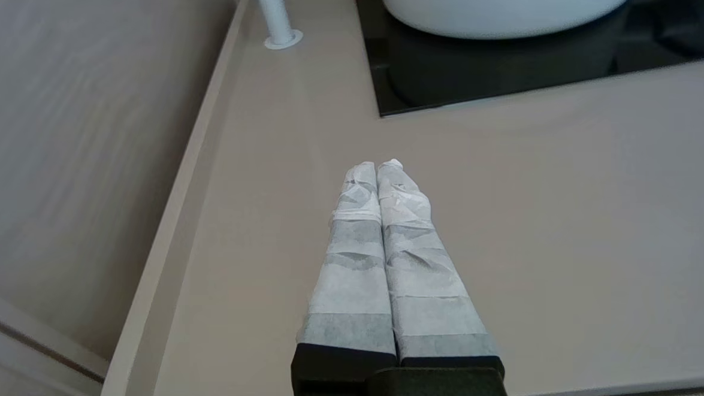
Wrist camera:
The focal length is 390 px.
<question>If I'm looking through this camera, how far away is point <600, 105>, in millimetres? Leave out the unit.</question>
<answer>369</answer>
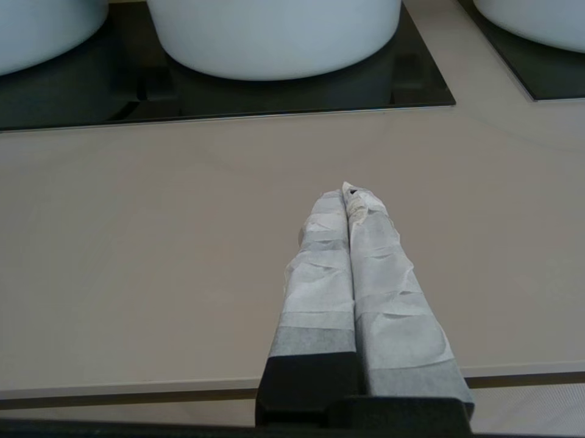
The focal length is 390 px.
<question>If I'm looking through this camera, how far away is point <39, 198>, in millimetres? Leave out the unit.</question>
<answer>344</answer>
